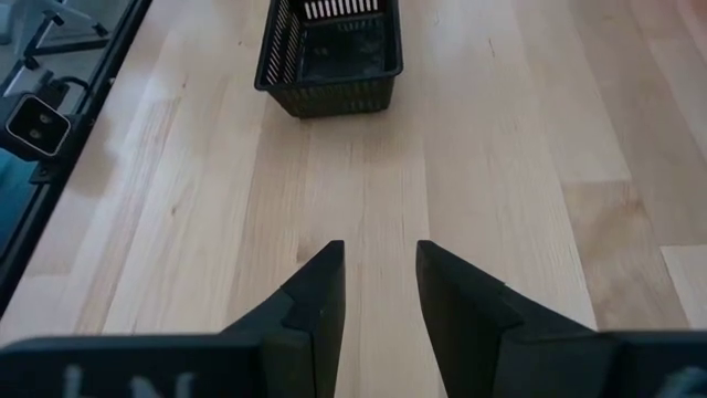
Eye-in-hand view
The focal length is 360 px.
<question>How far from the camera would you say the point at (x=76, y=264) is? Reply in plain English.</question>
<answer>The depth is 11 inches.</answer>
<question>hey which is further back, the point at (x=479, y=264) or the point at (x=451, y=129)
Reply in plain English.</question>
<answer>The point at (x=451, y=129) is the farther one.</answer>
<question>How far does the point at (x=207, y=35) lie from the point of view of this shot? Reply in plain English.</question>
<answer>Estimated at 15 inches.</answer>
